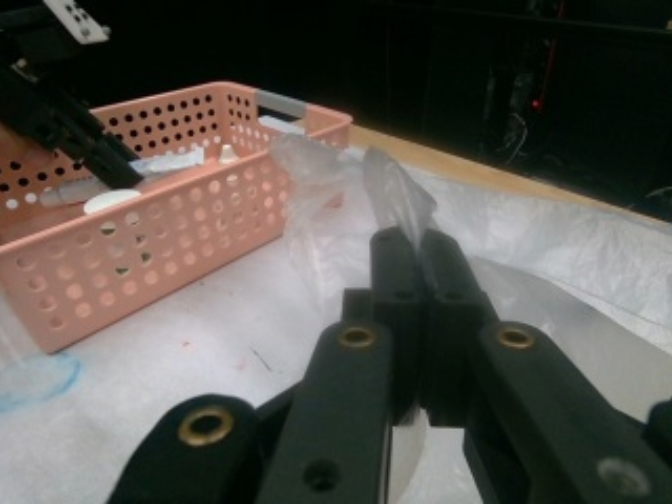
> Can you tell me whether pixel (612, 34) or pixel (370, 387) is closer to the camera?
pixel (370, 387)
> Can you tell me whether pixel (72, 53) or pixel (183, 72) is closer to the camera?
pixel (72, 53)
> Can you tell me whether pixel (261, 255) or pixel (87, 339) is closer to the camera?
pixel (87, 339)
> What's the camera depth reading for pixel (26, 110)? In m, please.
0.320 m
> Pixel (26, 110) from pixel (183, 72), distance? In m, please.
0.998 m
